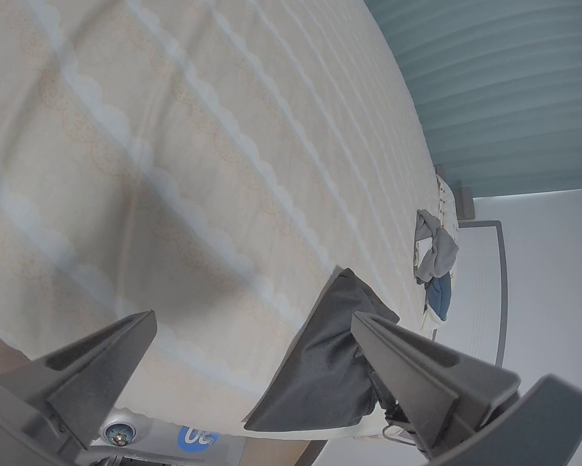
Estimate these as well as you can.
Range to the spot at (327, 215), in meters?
Estimated at 0.256 m.
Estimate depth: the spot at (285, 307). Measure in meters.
I'd estimate 0.202 m.
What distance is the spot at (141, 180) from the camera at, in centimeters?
The camera is 10.6 cm from the spot at (141, 180).
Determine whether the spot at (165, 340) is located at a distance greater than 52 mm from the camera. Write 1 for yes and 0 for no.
1
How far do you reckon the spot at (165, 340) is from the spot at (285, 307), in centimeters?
Around 11.3 cm, point to point.
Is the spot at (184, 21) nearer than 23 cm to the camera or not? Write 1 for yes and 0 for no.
1
